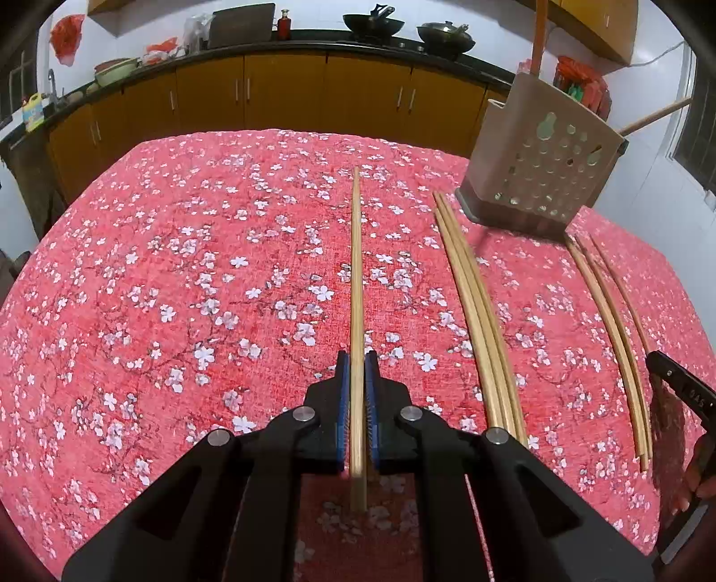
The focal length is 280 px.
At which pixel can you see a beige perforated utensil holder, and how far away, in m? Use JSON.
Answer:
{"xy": [542, 175], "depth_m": 0.184}

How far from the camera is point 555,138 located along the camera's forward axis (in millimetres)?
152

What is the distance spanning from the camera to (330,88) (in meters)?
0.989

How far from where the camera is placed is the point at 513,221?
22.6 centimetres

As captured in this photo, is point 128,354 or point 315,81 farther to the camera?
point 315,81

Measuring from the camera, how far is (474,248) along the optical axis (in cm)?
20.3

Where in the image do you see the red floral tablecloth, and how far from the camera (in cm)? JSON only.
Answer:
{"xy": [178, 268], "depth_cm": 15.1}

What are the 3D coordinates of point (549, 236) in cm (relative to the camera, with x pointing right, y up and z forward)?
(20.5, 5.8, 23.9)

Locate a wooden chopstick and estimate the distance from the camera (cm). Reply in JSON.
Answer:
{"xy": [356, 278], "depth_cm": 15.5}

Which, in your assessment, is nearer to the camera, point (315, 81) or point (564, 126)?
point (564, 126)

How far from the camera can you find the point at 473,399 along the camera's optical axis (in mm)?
125

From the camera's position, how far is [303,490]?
3.52 inches

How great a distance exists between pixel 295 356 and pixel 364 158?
0.232 meters

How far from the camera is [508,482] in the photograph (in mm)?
46

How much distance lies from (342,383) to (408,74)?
1323mm

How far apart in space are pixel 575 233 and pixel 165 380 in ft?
1.386

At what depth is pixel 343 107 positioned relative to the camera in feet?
3.497

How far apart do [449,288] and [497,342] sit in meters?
0.047

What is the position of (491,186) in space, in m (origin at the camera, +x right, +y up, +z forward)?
(0.113, 0.087, 0.201)

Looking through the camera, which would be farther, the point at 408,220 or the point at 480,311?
the point at 408,220
